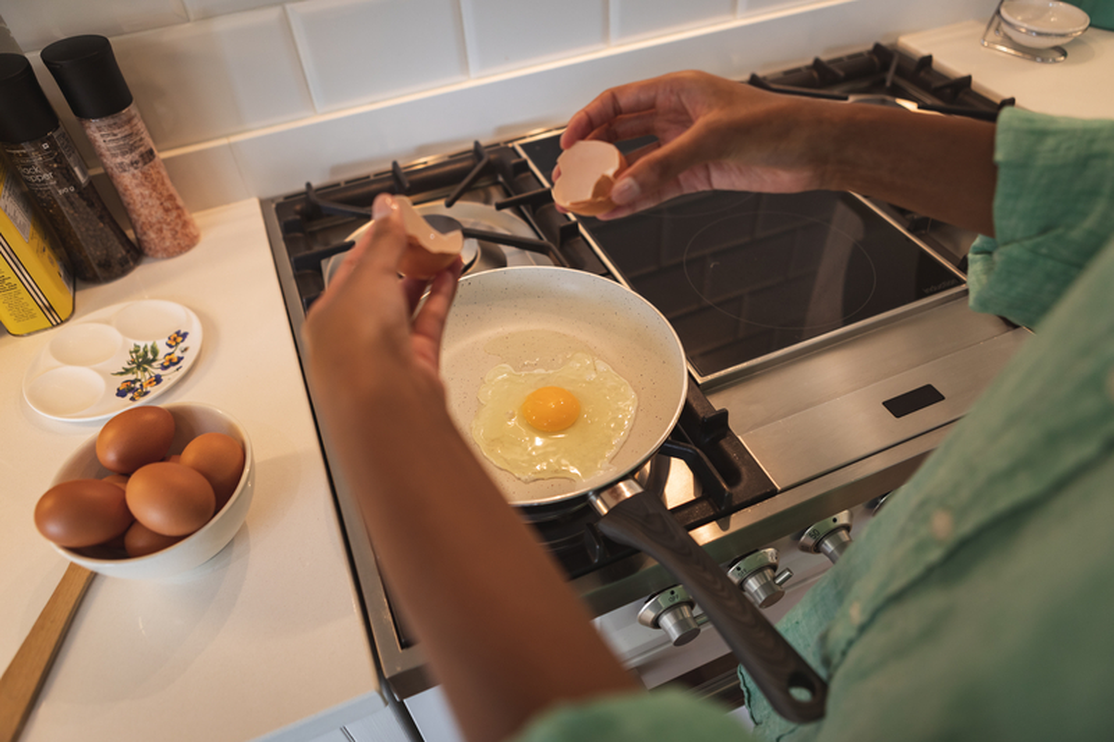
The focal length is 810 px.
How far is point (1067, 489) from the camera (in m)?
0.315
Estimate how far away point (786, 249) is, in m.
0.723
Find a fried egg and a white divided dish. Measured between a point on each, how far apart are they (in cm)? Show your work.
Fried egg: at (554, 418), depth ≈ 56.9 cm
White divided dish: at (113, 359), depth ≈ 63.4 cm
Difference across the image ≈ 35.0 cm
Depth difference = 63.4 − 56.9 = 6.5 cm
Straight-line distance = √(difference across the image² + depth difference²) = √(35.0² + 6.5²) = 35.6 cm
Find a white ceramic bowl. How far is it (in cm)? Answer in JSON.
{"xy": [194, 542], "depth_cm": 47.3}
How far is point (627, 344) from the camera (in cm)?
63.0
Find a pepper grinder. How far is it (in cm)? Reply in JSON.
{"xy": [121, 142], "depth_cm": 65.7}
